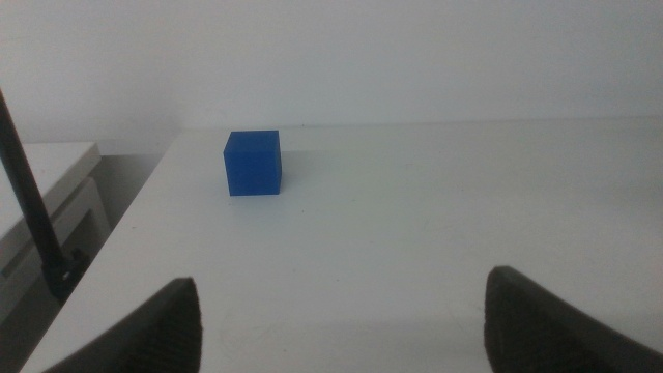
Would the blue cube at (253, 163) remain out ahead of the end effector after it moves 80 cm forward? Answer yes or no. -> No.
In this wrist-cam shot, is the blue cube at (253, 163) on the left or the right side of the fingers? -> Left.
